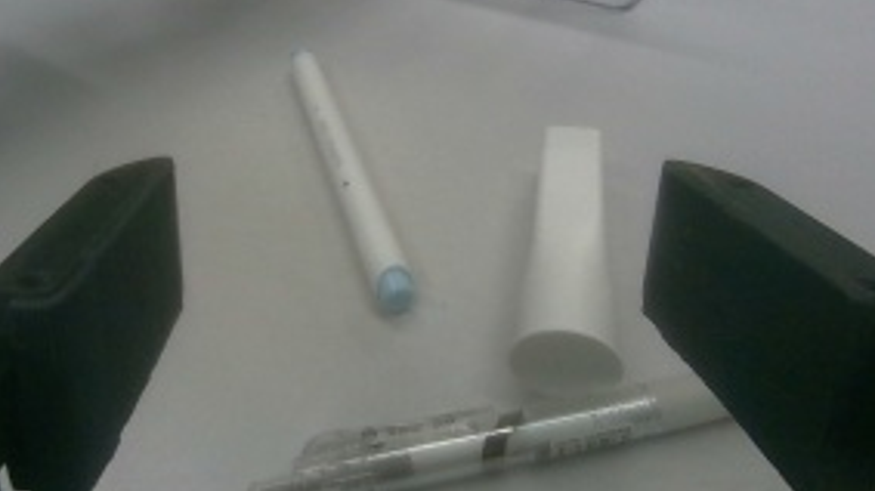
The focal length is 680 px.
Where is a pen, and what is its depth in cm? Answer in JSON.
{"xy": [369, 464], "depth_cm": 15.9}
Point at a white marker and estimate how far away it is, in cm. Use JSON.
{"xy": [363, 211], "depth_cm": 21.8}
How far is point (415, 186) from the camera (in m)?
0.241
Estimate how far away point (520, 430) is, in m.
0.157
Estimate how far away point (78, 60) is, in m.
0.343
